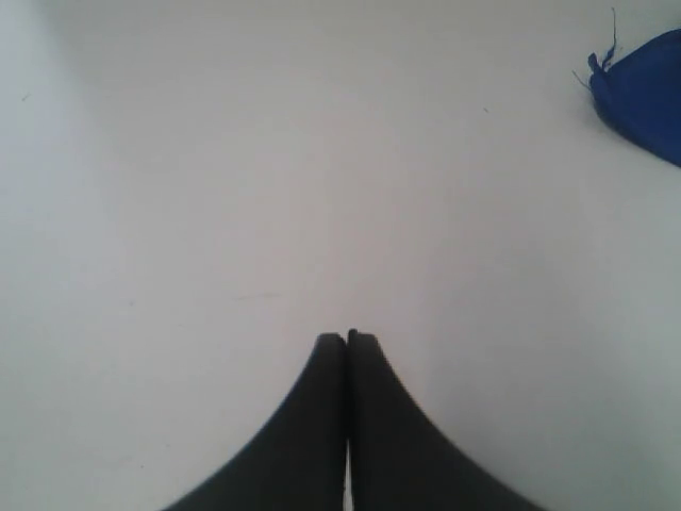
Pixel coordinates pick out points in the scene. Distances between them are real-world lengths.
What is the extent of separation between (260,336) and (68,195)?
0.174 meters

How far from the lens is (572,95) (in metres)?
0.407

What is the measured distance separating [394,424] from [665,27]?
0.541m

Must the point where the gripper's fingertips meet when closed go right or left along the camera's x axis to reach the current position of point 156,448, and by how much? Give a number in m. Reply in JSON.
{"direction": "left", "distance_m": 0.079}

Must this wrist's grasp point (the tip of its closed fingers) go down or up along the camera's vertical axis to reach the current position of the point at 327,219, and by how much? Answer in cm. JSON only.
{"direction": "up", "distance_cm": 3.9}

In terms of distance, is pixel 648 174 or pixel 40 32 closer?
pixel 648 174

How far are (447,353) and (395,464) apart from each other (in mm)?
189

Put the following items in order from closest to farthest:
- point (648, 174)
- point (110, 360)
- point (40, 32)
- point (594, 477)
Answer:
point (594, 477) → point (110, 360) → point (648, 174) → point (40, 32)

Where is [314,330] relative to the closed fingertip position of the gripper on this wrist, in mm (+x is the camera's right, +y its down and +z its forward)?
(-14, 17, 142)

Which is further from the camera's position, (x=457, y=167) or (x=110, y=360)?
(x=457, y=167)

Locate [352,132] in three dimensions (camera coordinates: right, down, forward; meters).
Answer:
(0.010, -0.072, 0.381)

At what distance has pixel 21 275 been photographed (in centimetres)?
29.3

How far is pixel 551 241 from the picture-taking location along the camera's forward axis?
0.299 metres

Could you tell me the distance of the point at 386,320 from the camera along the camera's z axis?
0.264 metres

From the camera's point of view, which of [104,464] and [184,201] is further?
[184,201]

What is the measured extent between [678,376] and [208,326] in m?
0.222

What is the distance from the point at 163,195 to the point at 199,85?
137 mm

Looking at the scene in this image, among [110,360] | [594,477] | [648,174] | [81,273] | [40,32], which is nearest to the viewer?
[594,477]

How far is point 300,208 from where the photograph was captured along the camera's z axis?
32.4 cm

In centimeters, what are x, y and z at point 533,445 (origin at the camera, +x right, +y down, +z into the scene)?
(8.1, 8.9, 22.0)

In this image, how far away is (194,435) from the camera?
227 millimetres

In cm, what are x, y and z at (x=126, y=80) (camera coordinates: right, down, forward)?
(-17.8, -12.7, 44.3)

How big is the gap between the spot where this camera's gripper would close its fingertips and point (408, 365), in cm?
13.4

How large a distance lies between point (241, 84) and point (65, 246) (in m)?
0.197

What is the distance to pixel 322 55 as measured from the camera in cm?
46.4

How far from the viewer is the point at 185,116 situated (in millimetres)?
402

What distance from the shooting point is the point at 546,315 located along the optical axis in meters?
0.264
